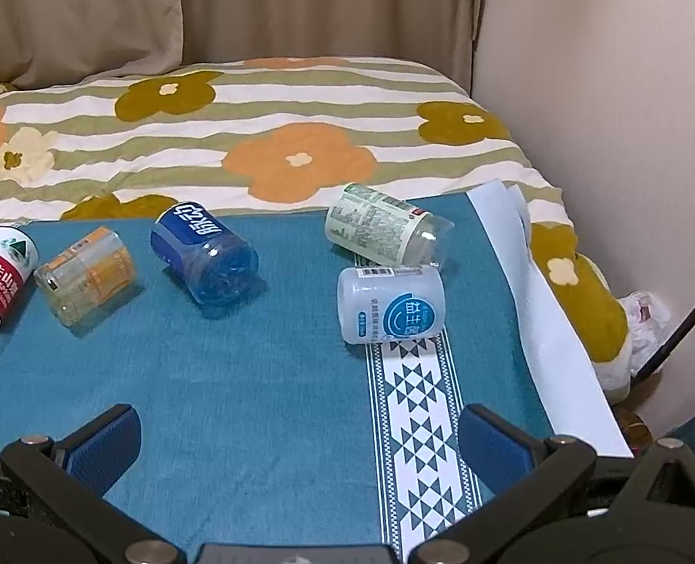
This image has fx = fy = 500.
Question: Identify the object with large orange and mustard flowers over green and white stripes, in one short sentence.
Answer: It is a piece of floral, striped bedding.

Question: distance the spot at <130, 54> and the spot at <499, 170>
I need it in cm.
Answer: The distance from the spot at <130, 54> to the spot at <499, 170> is 110.0 centimetres.

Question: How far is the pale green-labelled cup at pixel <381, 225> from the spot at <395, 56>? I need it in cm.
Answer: The segment joining the pale green-labelled cup at pixel <381, 225> and the spot at <395, 56> has a length of 123.7 centimetres.

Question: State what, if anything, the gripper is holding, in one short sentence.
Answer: The gripper is not holding anything.

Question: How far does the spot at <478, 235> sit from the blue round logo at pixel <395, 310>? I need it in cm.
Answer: Between the blue round logo at pixel <395, 310> and the spot at <478, 235>, the distance is 19.5 centimetres.

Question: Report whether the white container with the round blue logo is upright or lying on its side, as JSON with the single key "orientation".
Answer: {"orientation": "lying on its side"}

